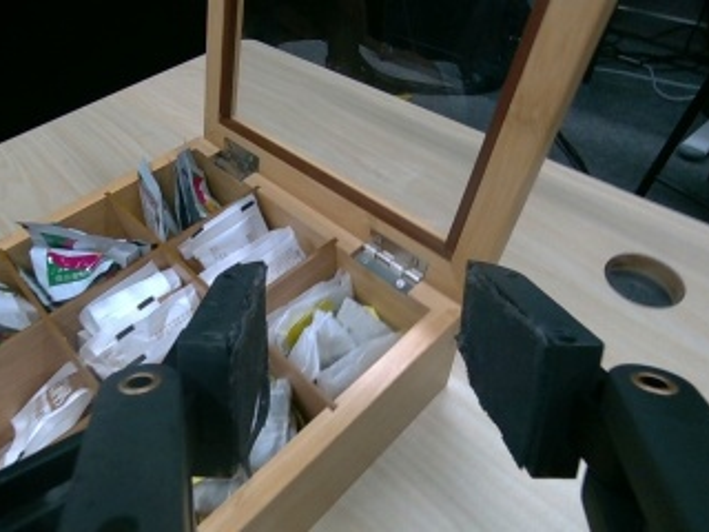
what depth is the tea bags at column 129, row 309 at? 25.1 centimetres
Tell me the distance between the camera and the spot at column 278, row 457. 18.7 centimetres
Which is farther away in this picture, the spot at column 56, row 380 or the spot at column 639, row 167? the spot at column 639, row 167
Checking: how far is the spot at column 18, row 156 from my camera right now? 46.1 centimetres
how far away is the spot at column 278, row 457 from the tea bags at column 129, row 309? 12.3 centimetres
